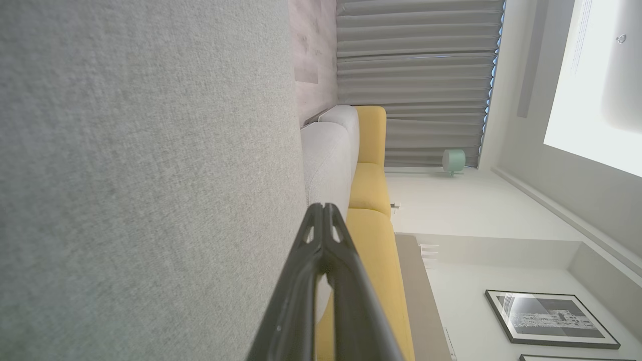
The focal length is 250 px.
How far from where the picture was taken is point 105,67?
4.36 inches

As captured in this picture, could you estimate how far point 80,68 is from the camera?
10.1 centimetres

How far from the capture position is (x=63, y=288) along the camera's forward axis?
0.098 metres

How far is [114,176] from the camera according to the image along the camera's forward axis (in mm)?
118

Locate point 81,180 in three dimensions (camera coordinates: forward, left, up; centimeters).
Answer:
(10.3, 10.6, 0.5)

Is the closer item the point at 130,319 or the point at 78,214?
the point at 78,214

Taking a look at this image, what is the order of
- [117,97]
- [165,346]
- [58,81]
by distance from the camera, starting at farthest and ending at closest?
[165,346], [117,97], [58,81]

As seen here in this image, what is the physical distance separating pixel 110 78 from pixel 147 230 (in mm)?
80

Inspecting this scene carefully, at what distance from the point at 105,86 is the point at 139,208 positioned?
62 mm

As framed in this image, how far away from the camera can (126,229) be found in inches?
4.94

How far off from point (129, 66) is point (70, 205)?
0.241 feet

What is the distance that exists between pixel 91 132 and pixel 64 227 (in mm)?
43

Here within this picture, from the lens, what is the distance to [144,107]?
129mm

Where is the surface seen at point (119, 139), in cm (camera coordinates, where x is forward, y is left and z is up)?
(11.9, 10.1, 2.6)

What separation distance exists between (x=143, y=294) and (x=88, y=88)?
0.360ft

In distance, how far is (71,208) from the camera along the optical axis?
100mm

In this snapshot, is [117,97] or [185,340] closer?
[117,97]

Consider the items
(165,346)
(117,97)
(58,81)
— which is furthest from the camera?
(165,346)

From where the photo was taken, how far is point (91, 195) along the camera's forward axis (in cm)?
10.8

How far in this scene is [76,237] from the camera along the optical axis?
0.333ft

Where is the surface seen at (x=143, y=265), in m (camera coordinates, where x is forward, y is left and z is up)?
(0.134, 0.099, -0.041)

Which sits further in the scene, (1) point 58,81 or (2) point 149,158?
(2) point 149,158
